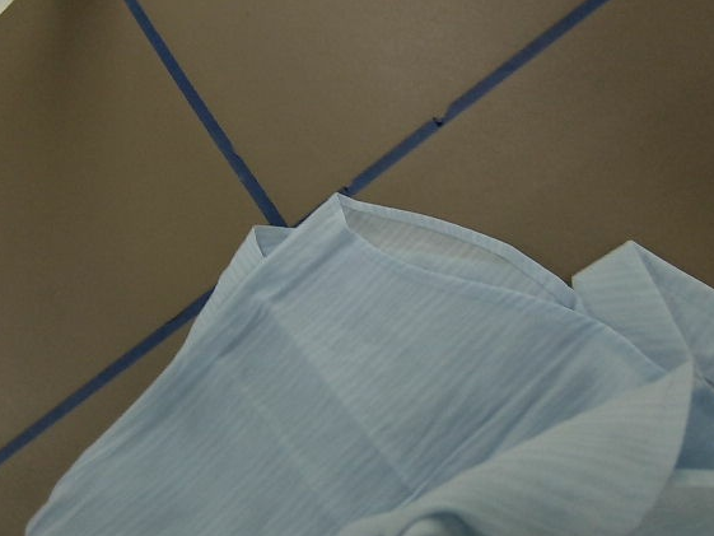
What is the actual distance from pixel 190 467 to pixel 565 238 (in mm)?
261

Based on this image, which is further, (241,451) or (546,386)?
(241,451)

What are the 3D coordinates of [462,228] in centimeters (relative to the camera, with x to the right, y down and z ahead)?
(6.3, -2.4, 35.3)

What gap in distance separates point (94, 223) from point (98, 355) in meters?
0.106

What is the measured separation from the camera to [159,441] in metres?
0.369

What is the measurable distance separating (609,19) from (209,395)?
0.344 m

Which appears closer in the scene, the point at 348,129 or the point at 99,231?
the point at 348,129

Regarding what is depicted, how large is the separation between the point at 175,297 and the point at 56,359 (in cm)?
10.3

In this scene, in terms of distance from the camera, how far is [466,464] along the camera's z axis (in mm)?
315

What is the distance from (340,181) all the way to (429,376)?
14.1 cm

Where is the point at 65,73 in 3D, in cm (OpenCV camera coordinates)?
(-25.8, -17.3, 51.3)

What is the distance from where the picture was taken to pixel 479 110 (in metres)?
0.377

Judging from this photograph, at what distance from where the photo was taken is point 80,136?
1.579ft

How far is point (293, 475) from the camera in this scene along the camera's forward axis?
13.32 inches

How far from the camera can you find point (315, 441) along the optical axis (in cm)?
34.2

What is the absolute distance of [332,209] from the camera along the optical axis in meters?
0.381

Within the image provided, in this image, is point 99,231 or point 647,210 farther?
point 99,231

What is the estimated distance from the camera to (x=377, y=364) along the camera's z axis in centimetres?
34.5

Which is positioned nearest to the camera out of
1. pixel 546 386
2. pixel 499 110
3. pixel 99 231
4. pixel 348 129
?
pixel 546 386

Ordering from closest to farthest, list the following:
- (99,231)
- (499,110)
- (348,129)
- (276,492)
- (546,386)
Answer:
(546,386) < (276,492) < (499,110) < (348,129) < (99,231)

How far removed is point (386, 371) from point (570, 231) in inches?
5.20

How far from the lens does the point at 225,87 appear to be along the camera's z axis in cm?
44.9

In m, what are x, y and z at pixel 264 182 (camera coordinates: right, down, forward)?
(-0.065, -0.060, 0.408)
